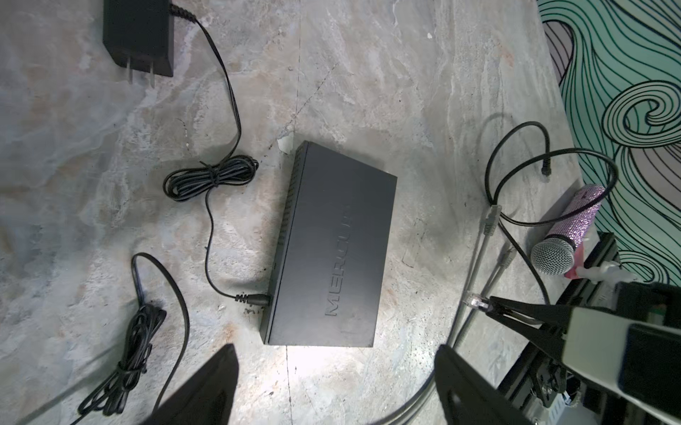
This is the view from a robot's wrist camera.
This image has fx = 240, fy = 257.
> What tool-frame translation puts the tip on the black power adapter? No need to be exact.
I'd say 13 cm left, 12 cm up and 13 cm forward.
> Is the thin black power lead leftward or rightward of the gripper?
Left, as far as I can tell.
> What's the along-axis gap between the gripper tips and the thin black power lead? No need to be exact.
8 cm or so.
> If the hand keeps moving straight where it points, how far until the fingertips are level with the black switch? No need to be exact.
Looks like 11 cm.
